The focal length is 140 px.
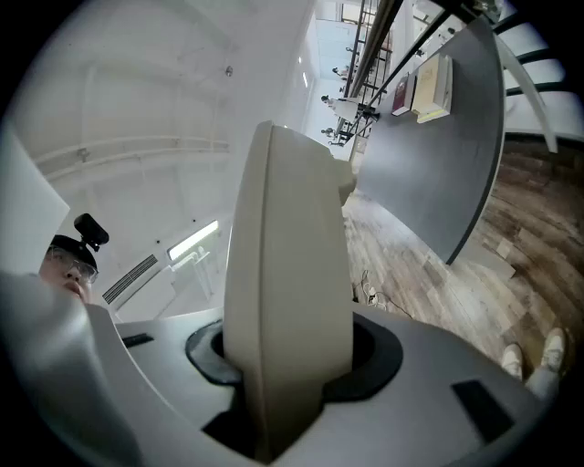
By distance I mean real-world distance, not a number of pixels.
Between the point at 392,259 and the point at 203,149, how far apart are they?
360.2 centimetres

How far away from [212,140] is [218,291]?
3196 millimetres

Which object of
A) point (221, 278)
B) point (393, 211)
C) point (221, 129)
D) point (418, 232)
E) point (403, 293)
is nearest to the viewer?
point (418, 232)

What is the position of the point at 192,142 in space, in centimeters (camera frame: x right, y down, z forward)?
(-185.9, -163.7, 190.7)

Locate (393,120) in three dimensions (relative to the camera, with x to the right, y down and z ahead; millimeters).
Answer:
(605, -675, 584)

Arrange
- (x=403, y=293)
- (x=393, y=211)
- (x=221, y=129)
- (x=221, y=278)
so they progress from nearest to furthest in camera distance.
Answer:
1. (x=393, y=211)
2. (x=403, y=293)
3. (x=221, y=129)
4. (x=221, y=278)

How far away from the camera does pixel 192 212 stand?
242.9 centimetres

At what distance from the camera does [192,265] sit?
199.1 cm

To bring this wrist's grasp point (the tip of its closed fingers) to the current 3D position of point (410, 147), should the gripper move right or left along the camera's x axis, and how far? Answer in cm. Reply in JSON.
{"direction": "right", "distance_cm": 52.1}

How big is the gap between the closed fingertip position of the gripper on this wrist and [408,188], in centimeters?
62.6

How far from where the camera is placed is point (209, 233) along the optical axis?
8.263 ft

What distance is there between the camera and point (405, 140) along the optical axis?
476 mm

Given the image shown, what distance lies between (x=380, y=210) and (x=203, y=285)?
11.516ft

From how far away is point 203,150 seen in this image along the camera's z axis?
216.5 centimetres

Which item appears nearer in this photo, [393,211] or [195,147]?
[393,211]

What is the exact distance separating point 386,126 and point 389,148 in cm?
22.8

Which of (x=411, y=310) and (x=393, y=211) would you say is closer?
(x=393, y=211)

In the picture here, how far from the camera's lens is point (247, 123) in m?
2.58

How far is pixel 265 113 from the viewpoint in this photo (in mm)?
2452

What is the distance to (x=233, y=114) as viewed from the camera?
2474 mm

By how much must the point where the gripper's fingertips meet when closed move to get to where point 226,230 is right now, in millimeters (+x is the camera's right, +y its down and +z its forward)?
(-1872, -105, 3520)

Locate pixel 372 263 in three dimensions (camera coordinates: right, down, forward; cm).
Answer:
(118.4, 46.6, 187.4)

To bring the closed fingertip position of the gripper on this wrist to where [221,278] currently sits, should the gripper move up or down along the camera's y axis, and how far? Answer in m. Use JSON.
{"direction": "down", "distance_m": 1.147}

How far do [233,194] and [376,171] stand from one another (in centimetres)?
343.2

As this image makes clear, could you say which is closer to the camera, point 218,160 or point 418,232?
point 418,232

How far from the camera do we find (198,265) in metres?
2.11

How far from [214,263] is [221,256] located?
0.38 meters
